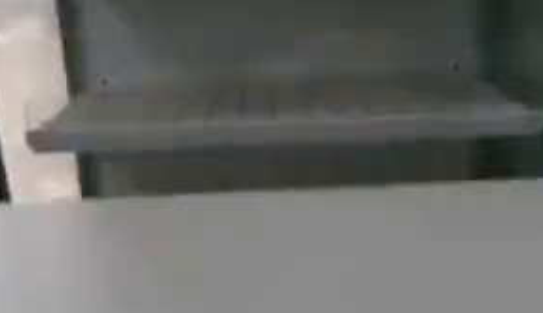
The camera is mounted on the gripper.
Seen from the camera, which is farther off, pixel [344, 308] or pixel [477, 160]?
Pixel [477, 160]

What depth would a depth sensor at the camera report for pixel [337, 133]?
109.4cm

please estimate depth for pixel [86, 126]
113.1cm

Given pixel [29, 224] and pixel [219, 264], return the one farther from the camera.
Pixel [29, 224]

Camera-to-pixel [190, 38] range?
144.0cm

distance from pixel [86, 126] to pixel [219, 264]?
76.9cm

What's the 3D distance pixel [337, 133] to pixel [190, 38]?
50.1cm

